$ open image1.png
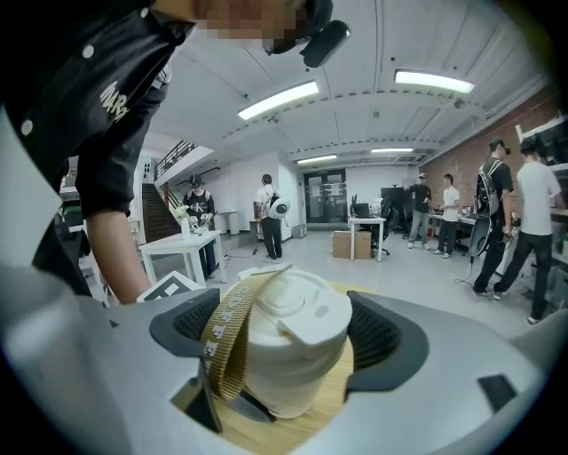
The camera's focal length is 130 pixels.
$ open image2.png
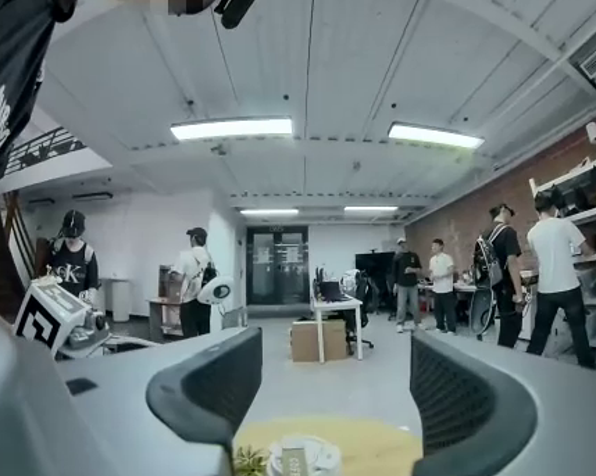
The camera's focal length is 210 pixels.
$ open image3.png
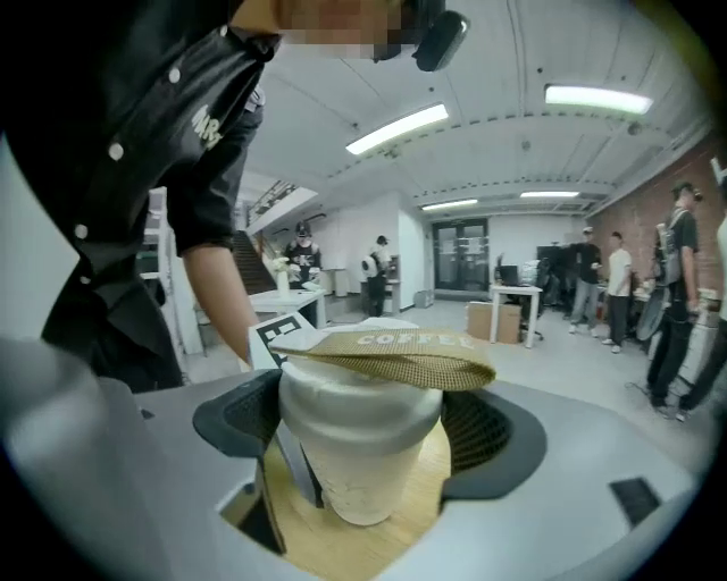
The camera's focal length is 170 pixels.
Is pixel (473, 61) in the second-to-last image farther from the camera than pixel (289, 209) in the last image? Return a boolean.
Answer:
False
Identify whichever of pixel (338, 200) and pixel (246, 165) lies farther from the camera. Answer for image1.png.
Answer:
pixel (338, 200)
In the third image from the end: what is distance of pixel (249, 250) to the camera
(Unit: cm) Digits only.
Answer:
344
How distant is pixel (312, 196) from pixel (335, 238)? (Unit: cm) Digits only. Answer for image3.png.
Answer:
143
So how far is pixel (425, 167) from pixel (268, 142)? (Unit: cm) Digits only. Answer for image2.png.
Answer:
265
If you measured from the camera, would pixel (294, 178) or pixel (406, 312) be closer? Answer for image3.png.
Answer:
pixel (294, 178)
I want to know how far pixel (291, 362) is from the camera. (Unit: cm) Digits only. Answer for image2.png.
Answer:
258
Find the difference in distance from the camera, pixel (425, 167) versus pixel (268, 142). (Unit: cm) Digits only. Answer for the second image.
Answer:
44
